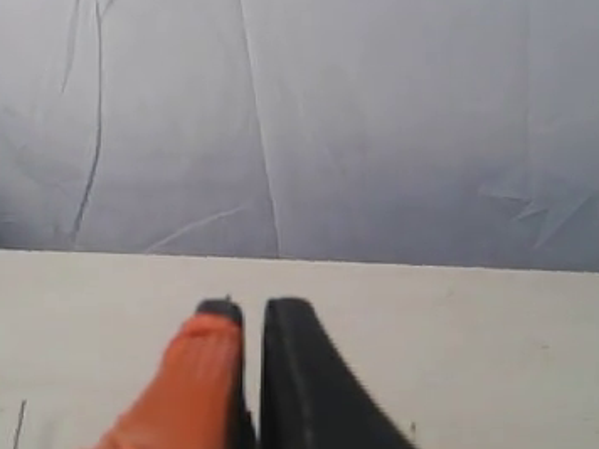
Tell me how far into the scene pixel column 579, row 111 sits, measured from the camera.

I'd estimate 704 mm.

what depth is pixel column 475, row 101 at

About 721 mm.

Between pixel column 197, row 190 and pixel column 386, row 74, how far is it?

I'd say 235 mm.

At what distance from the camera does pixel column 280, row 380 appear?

Roughly 95 mm from the viewpoint.

